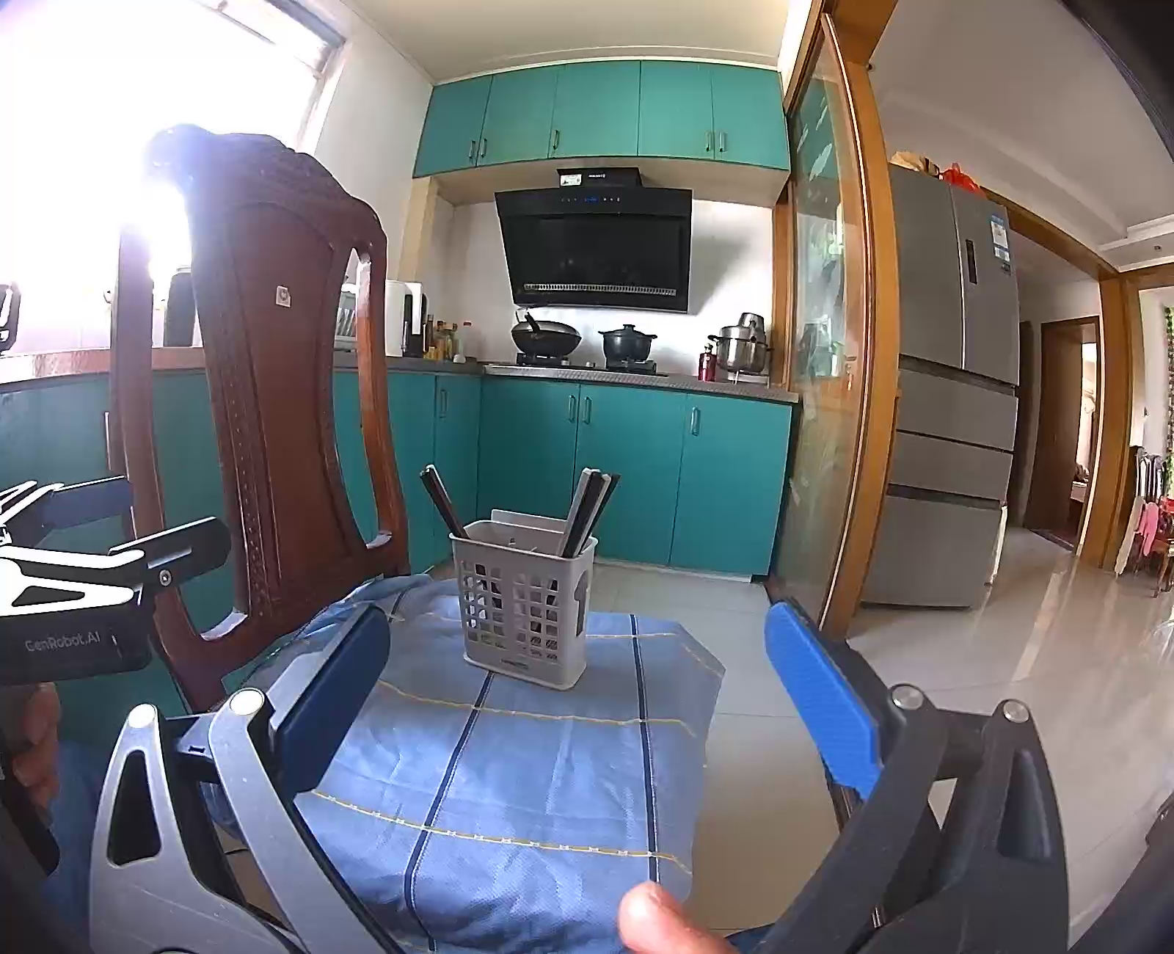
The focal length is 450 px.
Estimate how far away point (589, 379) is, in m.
1.755
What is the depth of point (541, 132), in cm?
165.9
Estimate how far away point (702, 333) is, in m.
2.122
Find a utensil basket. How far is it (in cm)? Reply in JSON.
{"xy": [523, 597], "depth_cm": 44.4}
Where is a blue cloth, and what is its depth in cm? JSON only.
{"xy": [491, 813], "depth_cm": 27.1}
